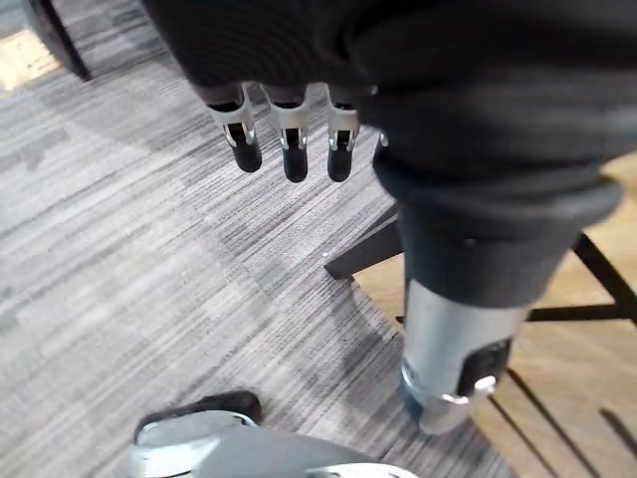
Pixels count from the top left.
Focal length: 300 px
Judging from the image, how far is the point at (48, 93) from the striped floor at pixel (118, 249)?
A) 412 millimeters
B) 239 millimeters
A)

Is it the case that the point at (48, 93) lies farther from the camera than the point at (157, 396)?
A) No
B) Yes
B)

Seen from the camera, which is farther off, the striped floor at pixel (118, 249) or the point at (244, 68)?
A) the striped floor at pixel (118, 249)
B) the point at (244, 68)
A)

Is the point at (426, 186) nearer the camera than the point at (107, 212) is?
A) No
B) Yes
B)

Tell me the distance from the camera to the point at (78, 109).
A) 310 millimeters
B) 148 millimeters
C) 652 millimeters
C)

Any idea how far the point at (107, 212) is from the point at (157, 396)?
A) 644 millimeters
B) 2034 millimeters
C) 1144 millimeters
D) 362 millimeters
D)

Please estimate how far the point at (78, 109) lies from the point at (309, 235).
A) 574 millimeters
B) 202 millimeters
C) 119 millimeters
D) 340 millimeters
A)

